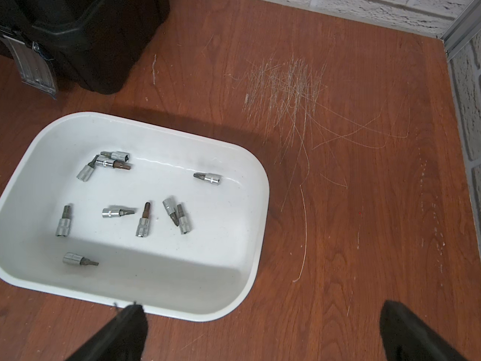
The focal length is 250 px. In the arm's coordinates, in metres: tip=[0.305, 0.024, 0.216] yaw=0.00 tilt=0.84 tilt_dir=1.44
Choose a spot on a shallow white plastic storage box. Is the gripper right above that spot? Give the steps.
Shallow white plastic storage box: at (189, 275)
Where the gripper would land: (243, 296)
Offset right in the image ≈ -0.058 m
Offset up in the image ≈ 0.017 m
Image right, in the arm's axes = (cos(yaw), sin(yaw)) = (cos(0.00), sin(0.00)) = (1.000, 0.000)
Image up, in the arm's axes = (-sin(yaw), cos(yaw)) = (0.000, 1.000)
Move = offset right · image right + offset up · image up = -0.058 · (1.000, 0.000) + 0.017 · (0.000, 1.000) = (-0.058, 0.017) m
New position = tip + move = (0.305, 0.024) + (-0.058, 0.017) = (0.247, 0.041) m
Distance to move = √((-0.058)² + 0.017²) = 0.060 m
Lined up (within 0.02 m)? 0.060 ≥ 0.02, so no
